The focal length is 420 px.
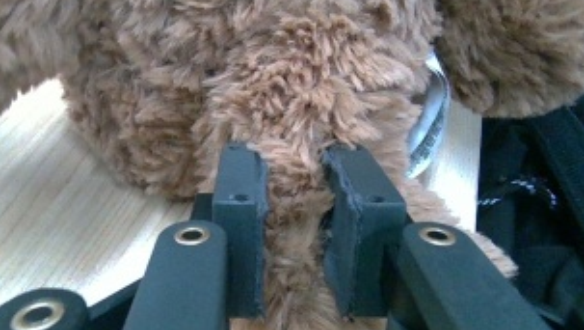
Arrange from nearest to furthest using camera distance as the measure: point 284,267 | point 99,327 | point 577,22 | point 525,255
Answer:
point 99,327 < point 284,267 < point 577,22 < point 525,255

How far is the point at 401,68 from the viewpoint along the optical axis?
4.18 inches

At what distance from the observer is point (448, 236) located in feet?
0.25

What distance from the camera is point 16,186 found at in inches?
5.80

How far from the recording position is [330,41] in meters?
0.10

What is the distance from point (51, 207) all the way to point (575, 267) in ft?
0.66

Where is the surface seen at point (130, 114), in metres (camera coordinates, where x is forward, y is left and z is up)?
(0.121, 0.048, 0.015)

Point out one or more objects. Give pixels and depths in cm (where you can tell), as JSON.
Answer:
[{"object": "white tag", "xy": [432, 122]}, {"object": "brown plush toy", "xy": [270, 55], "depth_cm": 10.0}]

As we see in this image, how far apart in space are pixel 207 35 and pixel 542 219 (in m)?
0.16

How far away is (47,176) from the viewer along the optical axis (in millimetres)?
152

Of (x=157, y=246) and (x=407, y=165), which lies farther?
(x=407, y=165)

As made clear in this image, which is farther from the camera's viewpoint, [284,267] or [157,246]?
[284,267]

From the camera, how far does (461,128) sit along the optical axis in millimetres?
207

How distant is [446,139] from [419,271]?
0.481 ft

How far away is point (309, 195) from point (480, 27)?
0.290ft

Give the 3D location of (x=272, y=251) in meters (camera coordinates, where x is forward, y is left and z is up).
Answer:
(0.093, 0.004, -0.019)

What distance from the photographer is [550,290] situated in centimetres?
16.7

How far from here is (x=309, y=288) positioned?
92 millimetres
